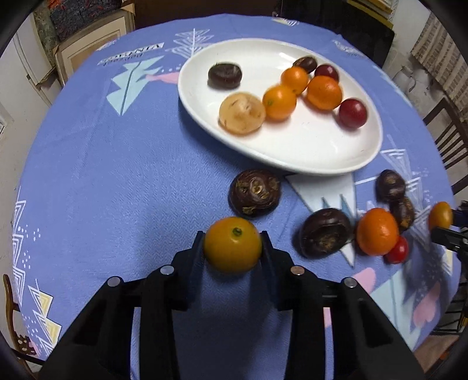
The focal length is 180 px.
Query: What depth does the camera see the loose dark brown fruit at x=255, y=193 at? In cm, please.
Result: Its depth is about 13.2 cm.
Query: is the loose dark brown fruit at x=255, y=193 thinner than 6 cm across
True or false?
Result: True
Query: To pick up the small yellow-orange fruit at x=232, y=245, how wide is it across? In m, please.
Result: Roughly 0.035 m.
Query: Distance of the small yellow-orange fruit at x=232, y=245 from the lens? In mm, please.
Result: 92 mm from the camera.
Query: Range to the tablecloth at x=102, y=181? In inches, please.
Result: 6.0 in or so.
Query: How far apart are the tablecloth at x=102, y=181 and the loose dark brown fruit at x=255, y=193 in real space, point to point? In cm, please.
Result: Close to 15.3 cm.
